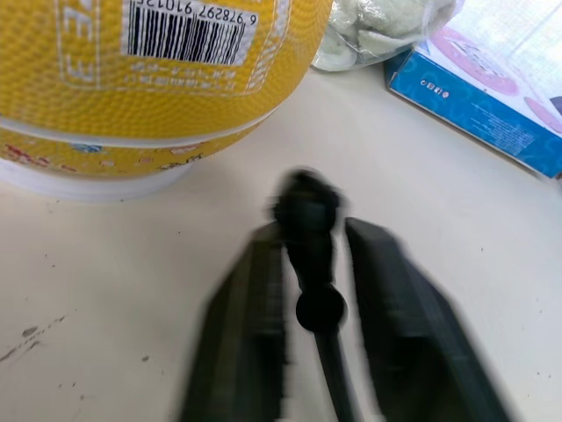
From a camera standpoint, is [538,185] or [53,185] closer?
[53,185]

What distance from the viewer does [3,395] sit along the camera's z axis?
10.3 centimetres

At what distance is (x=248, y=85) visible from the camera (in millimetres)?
100

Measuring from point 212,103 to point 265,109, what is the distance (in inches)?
1.00

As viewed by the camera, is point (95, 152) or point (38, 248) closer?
point (95, 152)

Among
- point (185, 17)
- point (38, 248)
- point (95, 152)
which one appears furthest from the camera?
point (38, 248)

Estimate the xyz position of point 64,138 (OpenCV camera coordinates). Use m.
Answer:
(-0.058, -0.018, 0.090)

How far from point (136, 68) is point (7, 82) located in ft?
0.09

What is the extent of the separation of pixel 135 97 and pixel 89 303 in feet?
0.27

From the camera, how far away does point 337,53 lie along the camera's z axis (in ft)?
1.08

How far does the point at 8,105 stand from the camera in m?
0.08

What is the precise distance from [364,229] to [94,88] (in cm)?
7.4

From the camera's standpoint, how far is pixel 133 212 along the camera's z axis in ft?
0.51

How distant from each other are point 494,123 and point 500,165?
5.4 cm

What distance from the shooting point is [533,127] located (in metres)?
0.36

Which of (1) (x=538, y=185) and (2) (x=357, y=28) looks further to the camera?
(1) (x=538, y=185)

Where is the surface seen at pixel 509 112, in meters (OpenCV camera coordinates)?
(0.235, -0.098, 0.354)

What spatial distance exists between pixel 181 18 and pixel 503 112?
38.0 cm

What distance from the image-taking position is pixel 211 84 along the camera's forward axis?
0.301 ft

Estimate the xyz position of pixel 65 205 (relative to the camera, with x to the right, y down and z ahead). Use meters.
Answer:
(-0.092, -0.001, 0.144)

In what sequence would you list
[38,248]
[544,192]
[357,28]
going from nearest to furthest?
1. [38,248]
2. [357,28]
3. [544,192]

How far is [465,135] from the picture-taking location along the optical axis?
395 mm

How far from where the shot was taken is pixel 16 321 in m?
0.11
